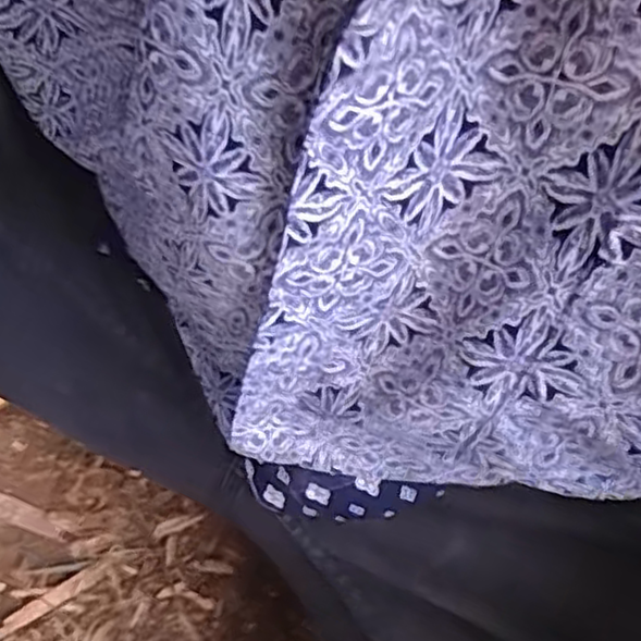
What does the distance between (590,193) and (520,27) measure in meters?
0.04

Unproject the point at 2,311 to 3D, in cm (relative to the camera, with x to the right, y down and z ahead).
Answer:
(-16.3, -0.5, 38.3)

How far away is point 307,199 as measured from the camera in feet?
0.69

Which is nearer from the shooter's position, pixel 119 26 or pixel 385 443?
pixel 119 26

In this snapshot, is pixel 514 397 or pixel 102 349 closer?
pixel 514 397

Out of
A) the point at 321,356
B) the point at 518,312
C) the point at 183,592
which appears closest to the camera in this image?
the point at 518,312

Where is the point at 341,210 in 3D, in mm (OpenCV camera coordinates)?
(5, -29, 217)

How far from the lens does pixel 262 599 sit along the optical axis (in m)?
0.47

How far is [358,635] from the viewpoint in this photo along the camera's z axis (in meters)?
0.33

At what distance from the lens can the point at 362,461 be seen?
31.7 centimetres

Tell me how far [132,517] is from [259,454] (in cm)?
22.7

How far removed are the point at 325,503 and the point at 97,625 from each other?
0.20m

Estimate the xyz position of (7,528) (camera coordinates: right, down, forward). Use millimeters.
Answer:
(-208, 138, 487)

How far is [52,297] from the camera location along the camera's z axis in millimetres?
380

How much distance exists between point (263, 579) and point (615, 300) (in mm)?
343

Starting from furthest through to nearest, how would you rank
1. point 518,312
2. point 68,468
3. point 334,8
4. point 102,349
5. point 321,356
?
1. point 68,468
2. point 102,349
3. point 321,356
4. point 518,312
5. point 334,8

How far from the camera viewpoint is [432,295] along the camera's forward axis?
0.830 feet

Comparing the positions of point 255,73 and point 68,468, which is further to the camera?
point 68,468

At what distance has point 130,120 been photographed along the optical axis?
0.749 ft

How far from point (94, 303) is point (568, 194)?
0.808ft

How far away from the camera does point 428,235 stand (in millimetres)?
238

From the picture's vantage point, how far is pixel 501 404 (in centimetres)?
24.9
